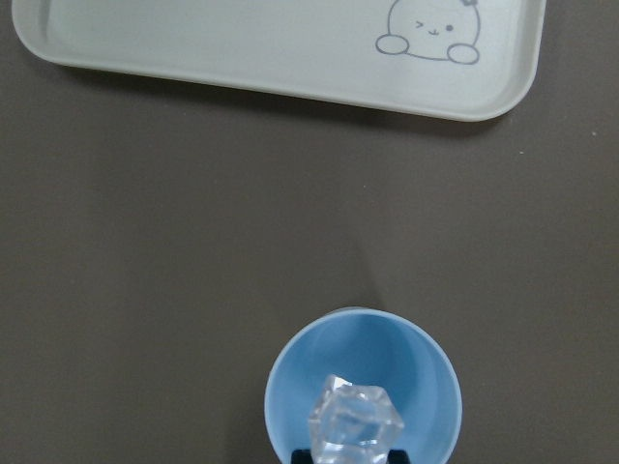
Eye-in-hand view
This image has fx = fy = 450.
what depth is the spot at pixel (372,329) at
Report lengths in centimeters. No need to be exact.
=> 24
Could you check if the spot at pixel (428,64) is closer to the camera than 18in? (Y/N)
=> Y.
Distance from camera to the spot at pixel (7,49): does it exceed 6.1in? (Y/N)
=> Y.
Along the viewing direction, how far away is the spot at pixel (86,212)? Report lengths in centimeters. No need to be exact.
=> 27
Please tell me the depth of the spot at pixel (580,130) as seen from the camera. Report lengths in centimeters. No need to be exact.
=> 25
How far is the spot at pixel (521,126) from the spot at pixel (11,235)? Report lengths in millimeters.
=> 310
